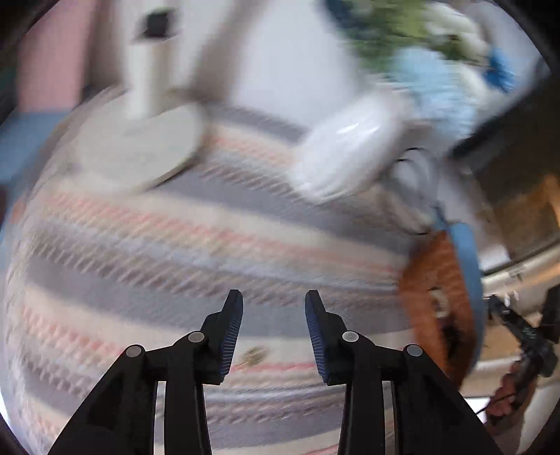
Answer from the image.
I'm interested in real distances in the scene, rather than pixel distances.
- pixel x=361, y=195 / pixel x=146, y=123 distance: 328 millimetres
- pixel x=259, y=324 depth: 200 millimetres
- pixel x=311, y=383 distance from viewpoint: 199 millimetres
- pixel x=170, y=322 depth from viewpoint: 166 millimetres
- pixel x=146, y=123 vs pixel x=421, y=378 nearer: Pixel x=421, y=378
- pixel x=361, y=195/pixel x=198, y=160 closer to camera: Pixel x=198, y=160
- straight-line distance pixel x=259, y=324 to pixel x=421, y=378: 167 millimetres
